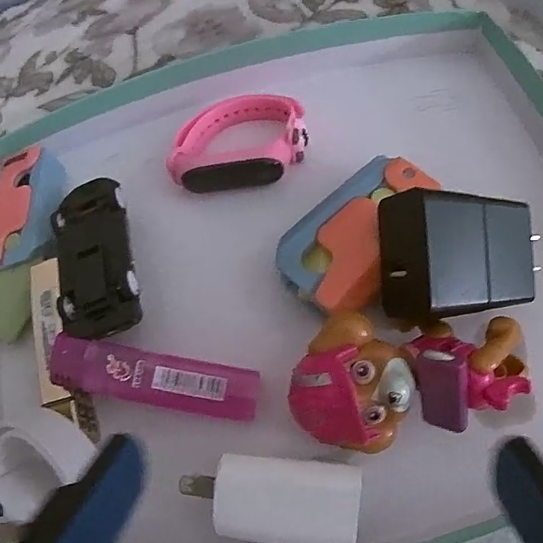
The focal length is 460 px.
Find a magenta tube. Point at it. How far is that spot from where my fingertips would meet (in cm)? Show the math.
Where the fingertips would meet: pixel (317, 434), depth ≈ 12.9 cm
Magenta tube: pixel (156, 375), depth ≈ 15.9 cm
Forward = object depth - fingertip depth = 15.9 - 12.9 = 3.0 cm
Right of the fingertips ≈ -5.8 cm
Down from the fingertips ≈ -1.2 cm
Straight-line distance = √(forward² + right² + down²) = √(3.0² + (-5.8)² + (-1.2)²) = 6.6 cm
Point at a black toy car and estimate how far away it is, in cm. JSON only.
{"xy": [97, 260], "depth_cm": 17.0}
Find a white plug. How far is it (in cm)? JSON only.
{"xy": [289, 502], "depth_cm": 12.3}
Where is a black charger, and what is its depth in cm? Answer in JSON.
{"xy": [455, 255], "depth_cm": 14.1}
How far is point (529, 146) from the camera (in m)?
0.21
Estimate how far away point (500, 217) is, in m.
0.15
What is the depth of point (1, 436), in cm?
14.2
